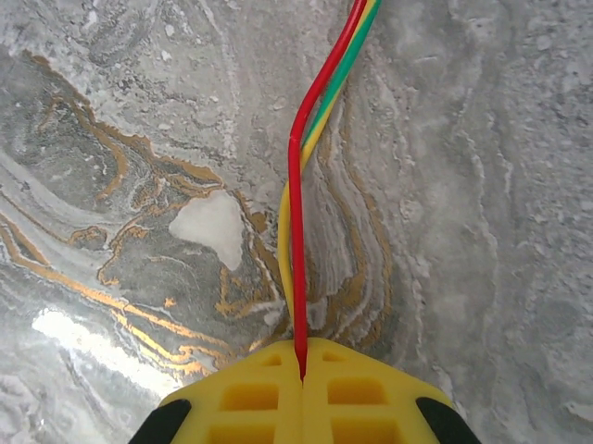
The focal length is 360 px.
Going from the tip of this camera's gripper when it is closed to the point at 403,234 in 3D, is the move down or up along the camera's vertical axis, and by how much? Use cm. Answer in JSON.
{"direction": "up", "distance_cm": 3.2}

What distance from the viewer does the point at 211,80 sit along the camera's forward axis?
0.10 meters

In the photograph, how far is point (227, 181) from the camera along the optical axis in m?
0.10

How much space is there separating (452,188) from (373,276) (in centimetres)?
3.2

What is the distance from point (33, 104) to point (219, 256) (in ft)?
0.21

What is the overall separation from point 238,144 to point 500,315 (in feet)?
0.28

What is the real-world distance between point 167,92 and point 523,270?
108mm

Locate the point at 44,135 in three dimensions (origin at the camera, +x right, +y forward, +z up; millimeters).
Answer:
(-68, 97, 23)

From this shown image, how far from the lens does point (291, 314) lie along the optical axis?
3.81 inches

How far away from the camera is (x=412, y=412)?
5.9 cm

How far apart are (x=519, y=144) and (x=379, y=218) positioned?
4.3 centimetres

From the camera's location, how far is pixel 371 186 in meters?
0.10

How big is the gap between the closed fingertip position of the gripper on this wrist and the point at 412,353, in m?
0.03

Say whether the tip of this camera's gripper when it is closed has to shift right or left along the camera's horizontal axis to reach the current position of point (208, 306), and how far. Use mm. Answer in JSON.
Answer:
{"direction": "left", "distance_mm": 25}

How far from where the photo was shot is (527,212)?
9.8 centimetres

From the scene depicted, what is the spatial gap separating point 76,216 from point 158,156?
0.03 metres

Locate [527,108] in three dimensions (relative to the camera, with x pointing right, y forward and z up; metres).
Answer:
(0.062, 0.097, 0.031)

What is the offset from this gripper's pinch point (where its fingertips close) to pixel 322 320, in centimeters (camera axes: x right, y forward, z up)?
(0.6, 0.5, 0.9)

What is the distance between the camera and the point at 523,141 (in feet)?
0.32

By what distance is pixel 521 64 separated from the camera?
9.7 centimetres

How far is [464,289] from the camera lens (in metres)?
0.10

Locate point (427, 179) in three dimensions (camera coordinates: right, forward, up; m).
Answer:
(0.035, 0.097, 0.011)
